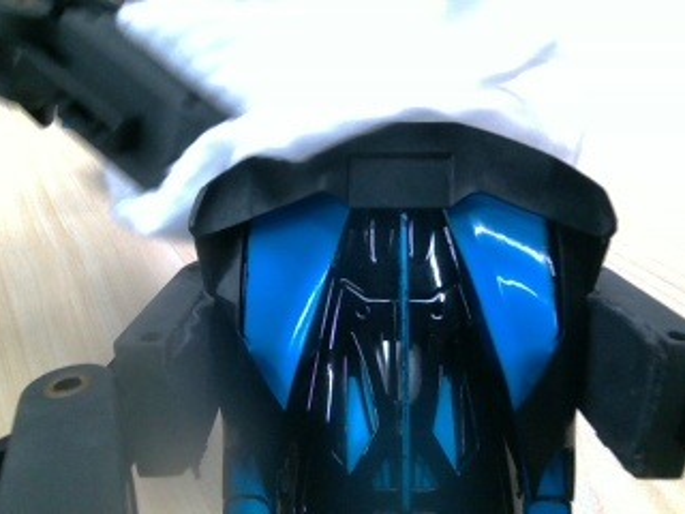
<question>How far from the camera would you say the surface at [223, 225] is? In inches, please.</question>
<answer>Roughly 2.8 in from the viewpoint.</answer>
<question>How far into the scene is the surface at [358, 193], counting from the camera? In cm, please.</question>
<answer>That's 7.1 cm.</answer>
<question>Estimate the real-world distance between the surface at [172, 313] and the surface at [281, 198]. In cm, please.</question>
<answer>Somewhere around 2.4 cm.</answer>
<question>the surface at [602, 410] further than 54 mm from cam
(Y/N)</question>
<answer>Y</answer>
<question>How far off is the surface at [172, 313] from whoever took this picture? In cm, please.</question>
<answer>Roughly 7.0 cm.</answer>
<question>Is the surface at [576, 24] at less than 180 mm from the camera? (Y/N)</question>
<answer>N</answer>
